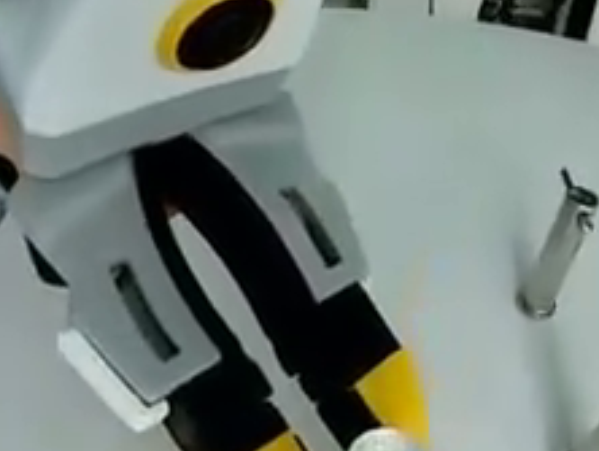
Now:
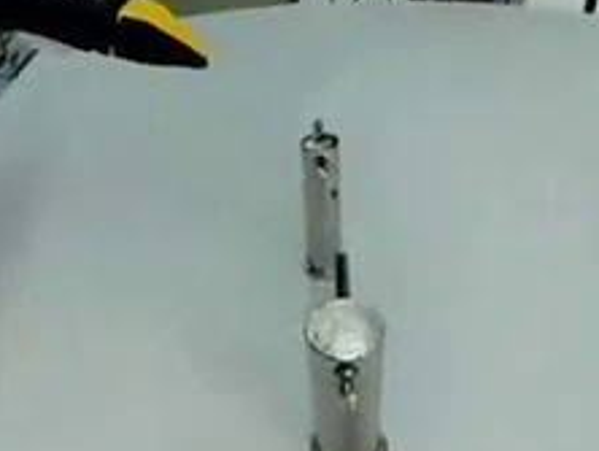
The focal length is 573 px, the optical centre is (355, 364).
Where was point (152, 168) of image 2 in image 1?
[332, 168]
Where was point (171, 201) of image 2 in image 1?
[363, 208]
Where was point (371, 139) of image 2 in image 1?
[545, 178]
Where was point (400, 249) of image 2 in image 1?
[594, 298]
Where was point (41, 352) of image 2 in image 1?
hidden
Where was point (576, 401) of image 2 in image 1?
out of view
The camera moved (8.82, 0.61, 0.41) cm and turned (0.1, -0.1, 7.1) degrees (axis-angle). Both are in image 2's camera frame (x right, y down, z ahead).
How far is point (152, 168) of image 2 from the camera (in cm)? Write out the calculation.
Same point in image 1: (332, 168)
Lens distortion: too large to triangulate
Depth by eye ≈ 29.1 cm
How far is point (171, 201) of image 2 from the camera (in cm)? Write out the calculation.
Same point in image 1: (363, 208)
Lens distortion: too large to triangulate
Depth by eye ≈ 27.2 cm
